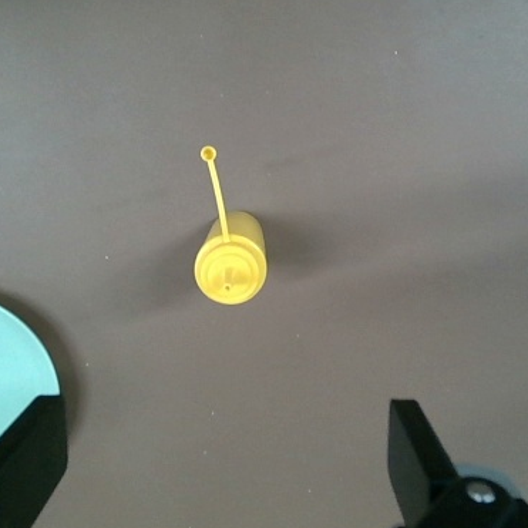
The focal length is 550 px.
the yellow bottle located at (231,265) distance (gripper tips) (millimetres): 190
